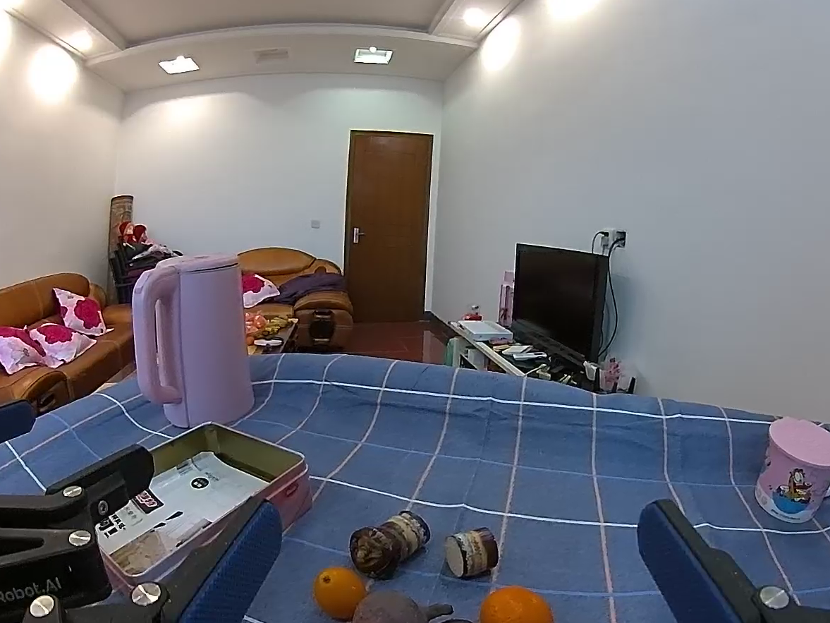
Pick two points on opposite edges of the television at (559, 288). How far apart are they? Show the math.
Real size ≈ 48.7 cm
Endpoints: (553, 354), (563, 249)
Size in pixels = √((563 - 553)² + (354 - 249)²) = 105 px
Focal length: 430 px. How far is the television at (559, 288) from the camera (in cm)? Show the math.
Depth = focal length · real size / size in pixels = 430 · 48.7 / 105 = 199.4 cm
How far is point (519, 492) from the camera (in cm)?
41.5
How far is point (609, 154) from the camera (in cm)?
165.9
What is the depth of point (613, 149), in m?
1.629
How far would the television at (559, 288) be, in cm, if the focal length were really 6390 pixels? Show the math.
Depth = focal length · real size / size in pixels = 6390 · 48.7 / 105 = 2963.7 cm
